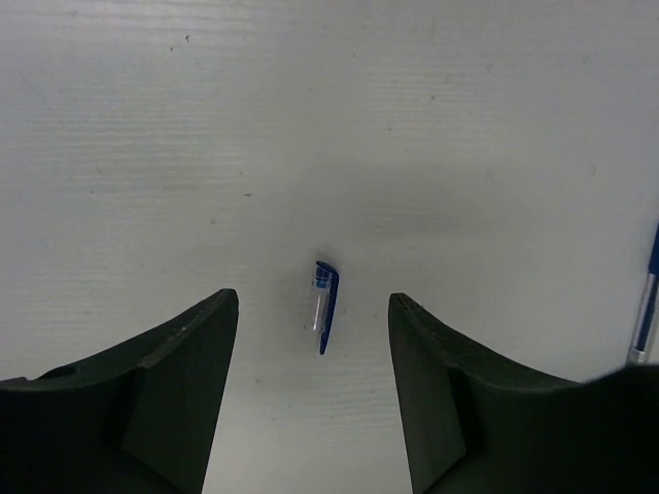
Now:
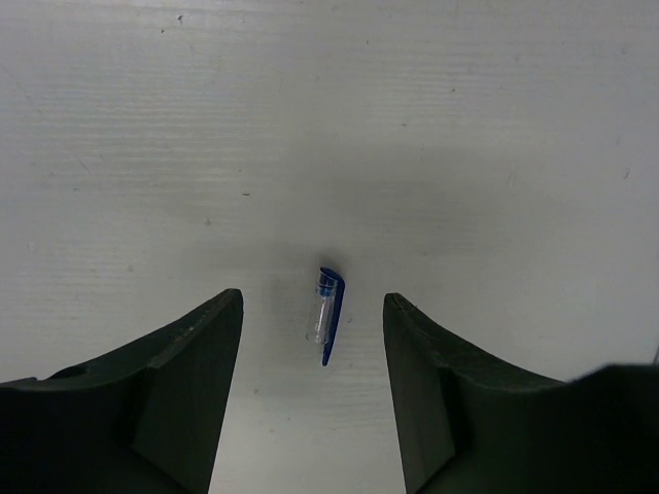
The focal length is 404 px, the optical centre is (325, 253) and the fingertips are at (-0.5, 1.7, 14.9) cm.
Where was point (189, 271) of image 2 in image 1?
[195, 267]
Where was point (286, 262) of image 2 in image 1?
[285, 257]
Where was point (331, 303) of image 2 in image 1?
[327, 294]
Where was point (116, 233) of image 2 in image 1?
[129, 232]
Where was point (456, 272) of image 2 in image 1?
[444, 266]
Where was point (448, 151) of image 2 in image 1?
[430, 153]
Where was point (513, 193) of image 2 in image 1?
[493, 193]
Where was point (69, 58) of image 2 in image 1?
[87, 74]
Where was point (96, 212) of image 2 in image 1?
[110, 213]
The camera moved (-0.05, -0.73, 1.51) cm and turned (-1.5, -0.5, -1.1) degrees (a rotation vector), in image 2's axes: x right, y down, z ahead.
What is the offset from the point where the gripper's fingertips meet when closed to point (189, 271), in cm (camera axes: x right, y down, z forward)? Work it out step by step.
Match in image 1: (195, 267)
Lens distortion: small
Corrected for the turn = (195, 267) rotated by (1.5, 0.5, 1.1) degrees = (199, 254)
Disparity in y = 254 - 271 = -17 px
Pixels from centre = 254 - 253 = 1 px
Depth = (focal length · move down - pixels from centre · move ahead) / disparity = (404 · (-0.73) - 1 · 1.51) / (-17) = (-294.92 - 1.51) / (-17) = -296.43 / (-17) = 17.4 cm
Right of the camera = (x - centre x) · depth / focal length = (189 - 325) · 17.4 / 404 = -5.9 cm
Down from the camera = (y - centre y) · depth / focal length = (271 - 253) · 17.4 / 404 = 0.8 cm
Offset = (right, down, depth) - fingertips = (-5.9, 0.8, 17.4) - (-0.5, 1.7, 14.9) = (-5.4, -0.9, 2.5) cm
If I closed now, would that point be between the fingertips? no
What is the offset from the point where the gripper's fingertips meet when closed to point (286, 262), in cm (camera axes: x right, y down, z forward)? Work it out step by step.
Match in image 1: (285, 257)
Lens distortion: small
Corrected for the turn = (285, 257) rotated by (1.5, 0.5, 1.1) degrees = (289, 246)
Disparity in y = 246 - 262 = -16 px
Pixels from centre = 246 - 253 = -7 px
Depth = (focal length · move down - pixels from centre · move ahead) / disparity = (404 · (-0.73) - (-7) · 1.51) / (-16) = (-294.92 - (-10.57)) / (-16) = -284.35 / (-16) = 17.8 cm
Right of the camera = (x - centre x) · depth / focal length = (286 - 325) · 17.8 / 404 = -1.7 cm
Down from the camera = (y - centre y) · depth / focal length = (262 - 253) · 17.8 / 404 = 0.4 cm
Offset = (right, down, depth) - fingertips = (-1.7, 0.4, 17.8) - (-0.5, 1.7, 14.9) = (-1.2, -1.3, 2.9) cm
If I closed now, would that point be between the fingertips? no
